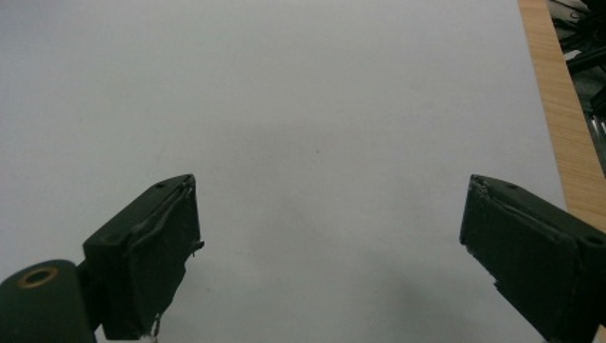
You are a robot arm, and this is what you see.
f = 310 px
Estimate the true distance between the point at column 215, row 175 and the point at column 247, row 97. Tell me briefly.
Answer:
Around 54 millimetres.
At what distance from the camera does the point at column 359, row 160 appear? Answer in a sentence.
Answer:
It's about 156 millimetres away.
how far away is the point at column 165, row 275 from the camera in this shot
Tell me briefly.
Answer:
Roughly 72 millimetres.
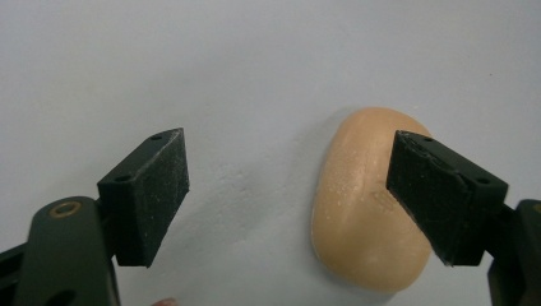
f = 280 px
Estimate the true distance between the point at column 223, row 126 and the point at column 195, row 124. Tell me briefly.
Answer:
Around 16 millimetres.
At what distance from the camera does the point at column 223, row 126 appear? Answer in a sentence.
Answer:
It's about 159 millimetres away.
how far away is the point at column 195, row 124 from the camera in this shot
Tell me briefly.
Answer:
Roughly 157 millimetres.
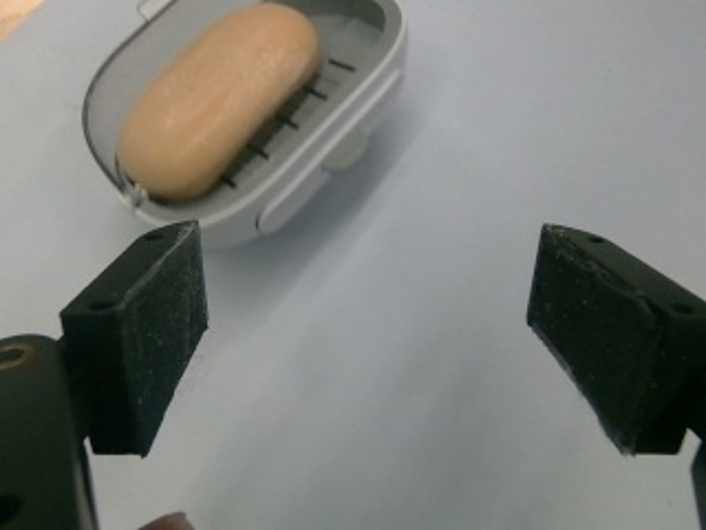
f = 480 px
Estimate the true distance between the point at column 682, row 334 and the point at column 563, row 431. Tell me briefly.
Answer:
Around 154 millimetres.
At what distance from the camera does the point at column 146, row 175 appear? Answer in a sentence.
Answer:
It's about 167 millimetres away.
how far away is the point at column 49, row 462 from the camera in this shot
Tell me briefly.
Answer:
Roughly 53 millimetres.
